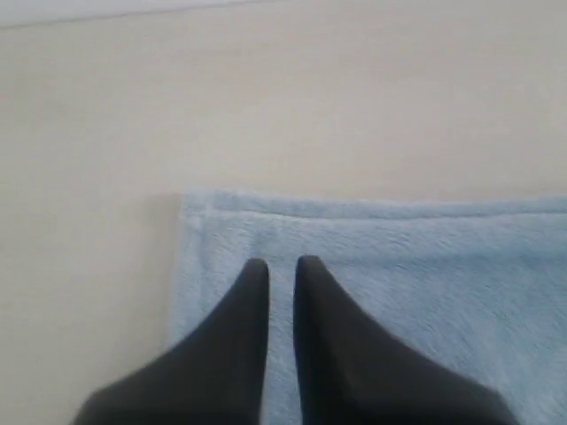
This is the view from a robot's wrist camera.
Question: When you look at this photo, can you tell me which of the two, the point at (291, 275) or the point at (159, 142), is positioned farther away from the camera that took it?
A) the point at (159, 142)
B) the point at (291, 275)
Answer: A) the point at (159, 142)

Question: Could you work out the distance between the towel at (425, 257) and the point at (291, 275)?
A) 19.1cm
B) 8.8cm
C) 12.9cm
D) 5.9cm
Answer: B) 8.8cm

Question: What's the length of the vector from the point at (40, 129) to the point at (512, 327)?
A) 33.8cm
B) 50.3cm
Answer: A) 33.8cm

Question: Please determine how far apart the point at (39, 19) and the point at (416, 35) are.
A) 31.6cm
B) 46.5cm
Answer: A) 31.6cm

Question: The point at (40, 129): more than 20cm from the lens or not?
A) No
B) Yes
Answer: B) Yes

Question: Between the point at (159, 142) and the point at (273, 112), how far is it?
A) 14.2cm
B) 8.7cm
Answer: B) 8.7cm

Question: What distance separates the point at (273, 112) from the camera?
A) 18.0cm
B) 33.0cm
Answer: B) 33.0cm

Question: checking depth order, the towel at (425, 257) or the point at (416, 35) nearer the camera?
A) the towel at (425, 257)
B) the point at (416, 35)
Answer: A) the towel at (425, 257)

